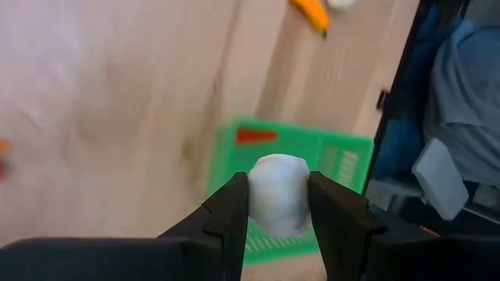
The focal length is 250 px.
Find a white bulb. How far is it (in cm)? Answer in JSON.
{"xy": [278, 175], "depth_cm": 9.9}
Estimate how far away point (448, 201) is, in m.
0.58
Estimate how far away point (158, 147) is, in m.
0.20
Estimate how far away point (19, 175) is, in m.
0.16
